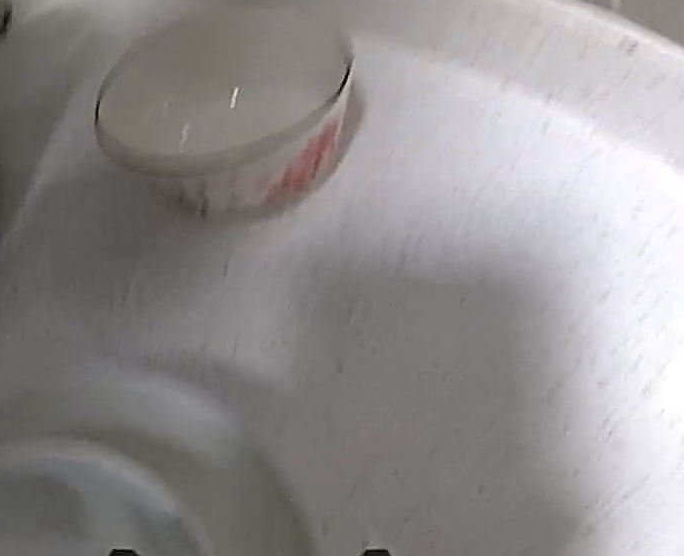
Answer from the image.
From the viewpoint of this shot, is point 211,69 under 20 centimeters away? no
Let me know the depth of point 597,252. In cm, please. about 27.8 centimeters
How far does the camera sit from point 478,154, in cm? about 31.5 centimeters
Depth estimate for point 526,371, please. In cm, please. about 24.9 centimeters
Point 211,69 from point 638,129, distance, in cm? about 23.0 centimeters
